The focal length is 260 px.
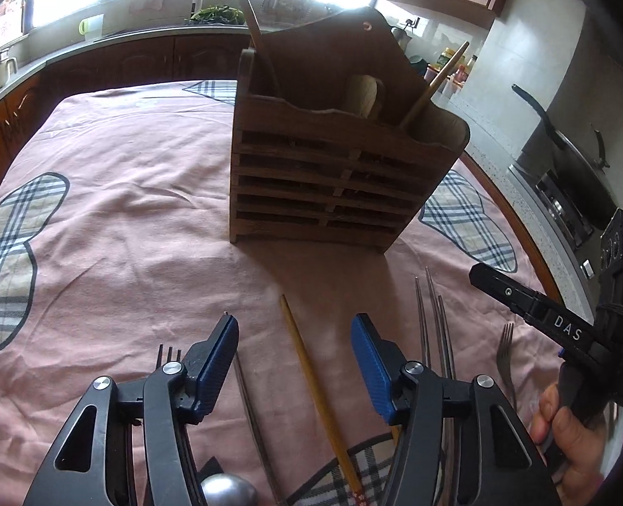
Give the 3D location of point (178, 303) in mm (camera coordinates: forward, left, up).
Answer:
(149, 86, -33)

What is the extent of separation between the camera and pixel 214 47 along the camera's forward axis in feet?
2.62

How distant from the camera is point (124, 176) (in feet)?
0.63

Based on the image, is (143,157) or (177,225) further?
(143,157)

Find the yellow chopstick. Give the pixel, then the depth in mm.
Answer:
(317, 392), 140 mm

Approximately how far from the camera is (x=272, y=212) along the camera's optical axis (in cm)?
17.2

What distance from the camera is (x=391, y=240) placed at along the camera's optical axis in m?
0.22

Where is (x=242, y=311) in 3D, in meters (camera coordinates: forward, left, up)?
(0.161, 0.045, -0.038)

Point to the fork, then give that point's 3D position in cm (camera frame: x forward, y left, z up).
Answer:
[169,353], at (12.9, 8.4, -6.1)

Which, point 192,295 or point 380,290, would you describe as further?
point 380,290

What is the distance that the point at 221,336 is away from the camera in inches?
3.73

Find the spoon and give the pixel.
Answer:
(228,498)

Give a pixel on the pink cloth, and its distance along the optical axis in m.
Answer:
(118, 231), 0.160 m

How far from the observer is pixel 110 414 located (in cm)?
4.5

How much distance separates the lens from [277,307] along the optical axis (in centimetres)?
17.0

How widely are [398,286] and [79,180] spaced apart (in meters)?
0.33

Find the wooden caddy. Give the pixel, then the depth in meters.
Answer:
(326, 181), 0.155 meters

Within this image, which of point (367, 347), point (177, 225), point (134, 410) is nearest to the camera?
point (134, 410)

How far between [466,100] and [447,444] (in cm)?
100.4

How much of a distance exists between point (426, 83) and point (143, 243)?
25.3 cm

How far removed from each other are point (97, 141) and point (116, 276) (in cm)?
21.6

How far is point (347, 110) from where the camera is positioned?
146 mm
